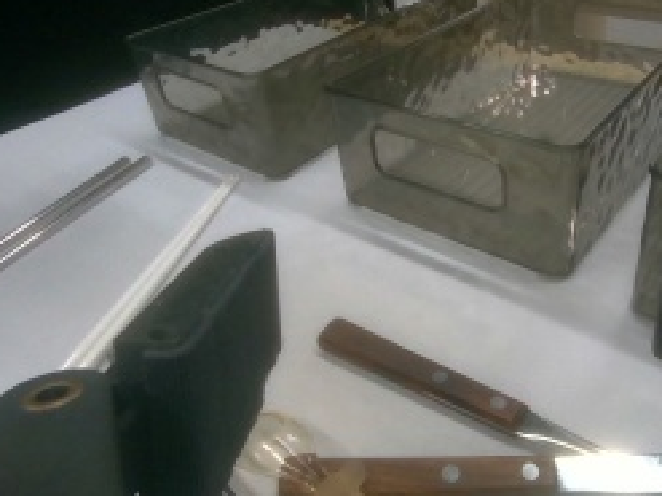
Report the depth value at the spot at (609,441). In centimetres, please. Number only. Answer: 21.0
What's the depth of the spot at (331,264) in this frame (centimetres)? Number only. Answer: 32.4
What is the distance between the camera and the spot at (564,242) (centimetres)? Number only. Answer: 26.8
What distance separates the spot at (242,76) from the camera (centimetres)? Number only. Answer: 36.4
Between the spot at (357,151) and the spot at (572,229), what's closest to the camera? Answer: spot at (572,229)
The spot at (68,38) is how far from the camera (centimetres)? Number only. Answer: 81.4
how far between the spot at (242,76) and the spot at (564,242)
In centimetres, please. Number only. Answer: 21.7
